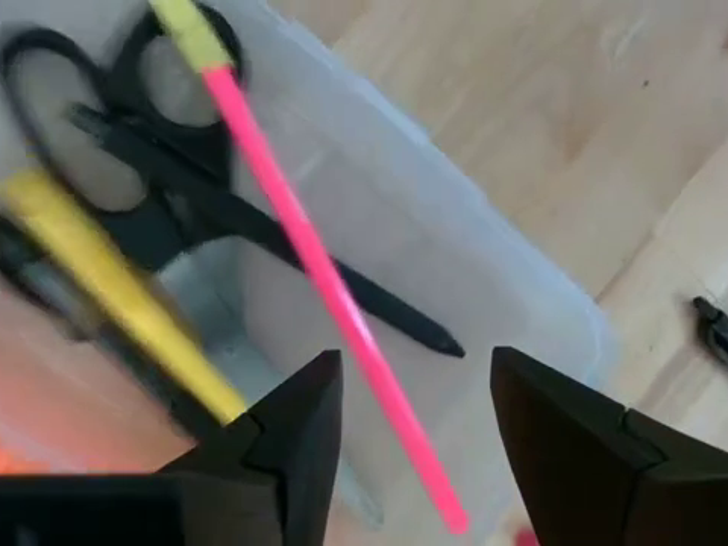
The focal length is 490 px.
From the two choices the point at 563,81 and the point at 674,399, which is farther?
the point at 674,399

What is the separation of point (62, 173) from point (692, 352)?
24.2cm

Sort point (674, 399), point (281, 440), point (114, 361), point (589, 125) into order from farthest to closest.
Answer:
point (674, 399)
point (589, 125)
point (114, 361)
point (281, 440)

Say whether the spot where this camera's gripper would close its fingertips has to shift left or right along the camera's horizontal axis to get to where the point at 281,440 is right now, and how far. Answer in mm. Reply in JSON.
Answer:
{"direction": "left", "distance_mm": 22}

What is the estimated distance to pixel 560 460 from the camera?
0.247ft

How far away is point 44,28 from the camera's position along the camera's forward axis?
0.138 metres

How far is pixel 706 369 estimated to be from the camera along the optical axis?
20.5cm

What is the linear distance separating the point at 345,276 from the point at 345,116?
53 mm

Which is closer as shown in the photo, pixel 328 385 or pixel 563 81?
pixel 328 385

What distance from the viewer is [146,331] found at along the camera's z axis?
0.472 ft

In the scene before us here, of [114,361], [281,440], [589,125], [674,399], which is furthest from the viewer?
[674,399]

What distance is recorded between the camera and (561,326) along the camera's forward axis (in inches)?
7.45

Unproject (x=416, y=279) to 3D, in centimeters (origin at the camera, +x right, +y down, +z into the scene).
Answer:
(1.9, 0.2, 17.4)

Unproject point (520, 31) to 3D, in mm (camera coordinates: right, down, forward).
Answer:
(55, -85, 171)

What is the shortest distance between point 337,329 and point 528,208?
0.083 m

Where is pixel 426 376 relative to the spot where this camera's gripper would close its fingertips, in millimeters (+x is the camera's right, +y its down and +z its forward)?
(12, 18, 71)

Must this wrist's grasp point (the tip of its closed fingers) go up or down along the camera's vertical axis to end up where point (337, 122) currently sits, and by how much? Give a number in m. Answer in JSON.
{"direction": "up", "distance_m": 0.070}

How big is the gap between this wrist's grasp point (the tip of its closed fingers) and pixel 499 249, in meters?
0.085

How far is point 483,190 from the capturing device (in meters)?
0.176

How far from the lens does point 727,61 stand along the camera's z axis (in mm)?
187

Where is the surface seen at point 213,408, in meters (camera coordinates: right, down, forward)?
(-0.047, 0.042, 0.151)

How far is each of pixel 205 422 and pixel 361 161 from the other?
3.88 inches

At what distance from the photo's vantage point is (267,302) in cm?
16.0

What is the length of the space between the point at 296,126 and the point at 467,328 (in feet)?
0.306

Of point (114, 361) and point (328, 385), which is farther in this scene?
point (114, 361)

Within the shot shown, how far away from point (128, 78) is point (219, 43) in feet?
0.089

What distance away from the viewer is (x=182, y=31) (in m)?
0.132
